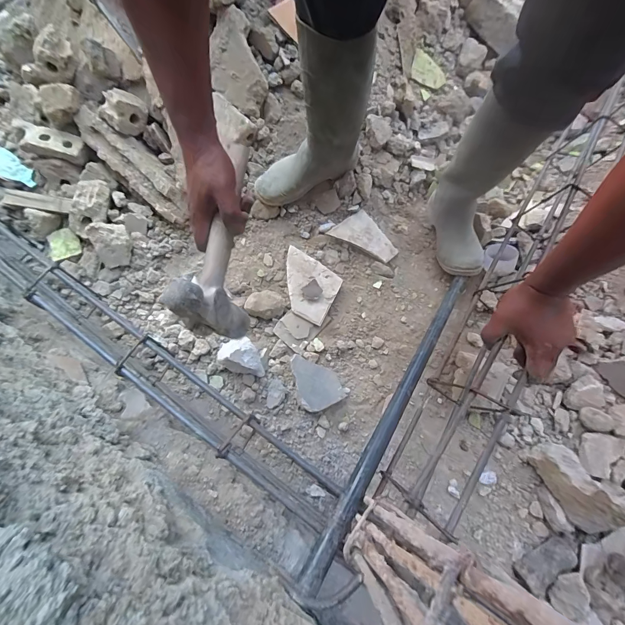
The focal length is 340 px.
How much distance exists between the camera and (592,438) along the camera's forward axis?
66.2 cm

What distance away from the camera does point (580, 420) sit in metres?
0.696

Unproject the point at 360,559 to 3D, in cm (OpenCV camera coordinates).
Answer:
(4.6, 23.8, 32.4)

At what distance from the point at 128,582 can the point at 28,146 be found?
1098 millimetres

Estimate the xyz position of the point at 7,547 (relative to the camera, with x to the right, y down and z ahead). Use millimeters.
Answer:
(-142, 110, 157)

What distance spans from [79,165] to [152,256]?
34.1 centimetres

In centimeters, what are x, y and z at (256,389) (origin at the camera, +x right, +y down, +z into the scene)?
(-12.0, 16.4, 71.9)

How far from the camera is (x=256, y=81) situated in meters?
0.780

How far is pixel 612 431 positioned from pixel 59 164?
143.5cm

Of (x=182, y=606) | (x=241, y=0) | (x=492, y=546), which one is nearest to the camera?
(x=182, y=606)

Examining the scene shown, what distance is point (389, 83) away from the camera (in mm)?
882

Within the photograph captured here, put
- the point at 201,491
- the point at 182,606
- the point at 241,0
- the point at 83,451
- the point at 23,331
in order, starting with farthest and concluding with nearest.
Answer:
the point at 241,0, the point at 23,331, the point at 201,491, the point at 83,451, the point at 182,606

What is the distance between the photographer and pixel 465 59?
0.937 metres

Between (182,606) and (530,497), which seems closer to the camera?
(182,606)

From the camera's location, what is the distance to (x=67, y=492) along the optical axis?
0.798 feet

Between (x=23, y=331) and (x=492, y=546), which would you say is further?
(x=492, y=546)

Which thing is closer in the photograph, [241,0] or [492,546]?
[492,546]

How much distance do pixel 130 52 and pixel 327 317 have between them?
2.741 ft

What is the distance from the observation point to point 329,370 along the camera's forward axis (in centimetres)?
74.4

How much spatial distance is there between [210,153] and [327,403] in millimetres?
497

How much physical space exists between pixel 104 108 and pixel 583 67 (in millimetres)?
1027

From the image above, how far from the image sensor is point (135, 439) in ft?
1.609

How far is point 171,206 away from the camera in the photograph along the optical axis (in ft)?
2.734
